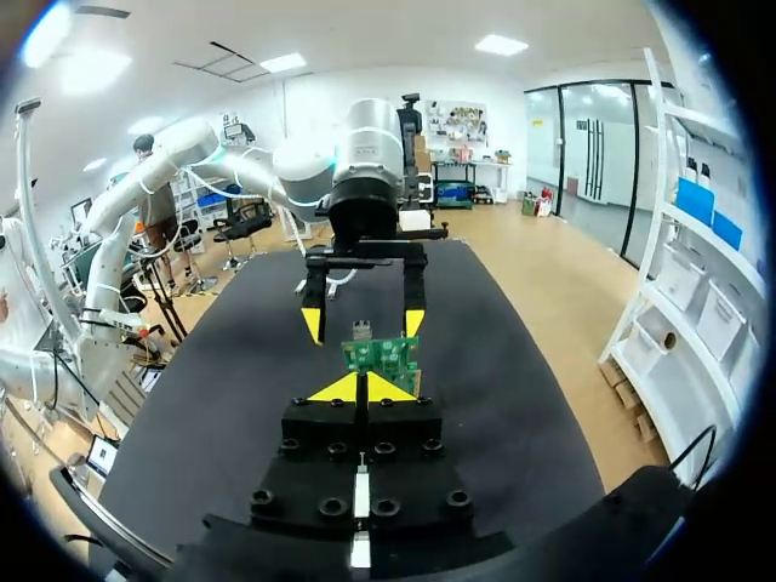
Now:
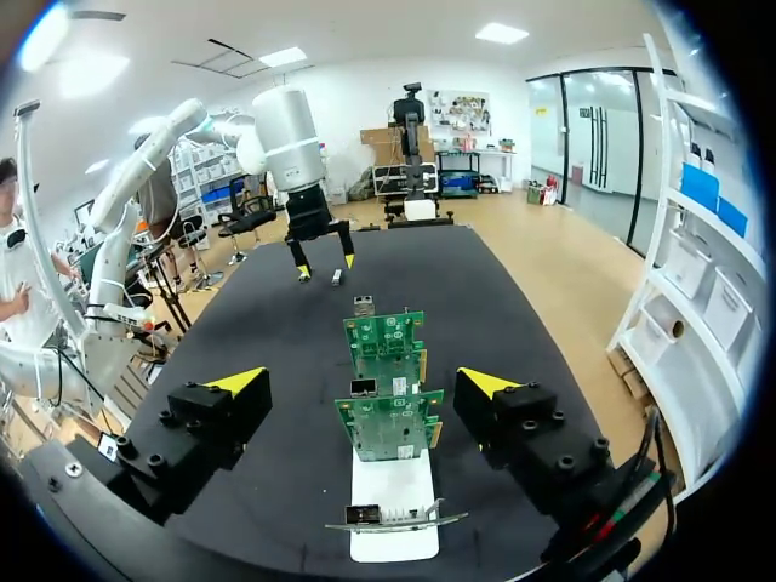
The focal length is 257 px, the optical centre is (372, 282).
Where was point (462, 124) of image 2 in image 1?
[459, 134]
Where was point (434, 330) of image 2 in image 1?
[427, 347]
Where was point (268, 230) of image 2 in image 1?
[263, 237]
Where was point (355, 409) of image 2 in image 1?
moved
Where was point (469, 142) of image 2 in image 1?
[466, 153]
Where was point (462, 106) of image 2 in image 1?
[459, 116]
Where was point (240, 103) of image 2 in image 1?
[239, 108]
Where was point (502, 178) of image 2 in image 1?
[497, 189]
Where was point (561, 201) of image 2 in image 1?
[556, 213]
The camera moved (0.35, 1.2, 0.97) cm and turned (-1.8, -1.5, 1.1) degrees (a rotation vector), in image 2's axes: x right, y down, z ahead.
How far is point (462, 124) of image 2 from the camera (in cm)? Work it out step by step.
Same point in image 1: (459, 134)
Lens distortion: too large to triangulate
Depth ≈ 340.4 cm
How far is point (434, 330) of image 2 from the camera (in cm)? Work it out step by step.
Same point in image 1: (427, 347)
Lens distortion: small
With the camera's turn undone = (427, 347) rotated by (1.8, 1.5, -1.1) degrees = (435, 338)
Shift in y = 338 - 330 = 8 px, too small to triangulate
Depth ≈ 38.5 cm
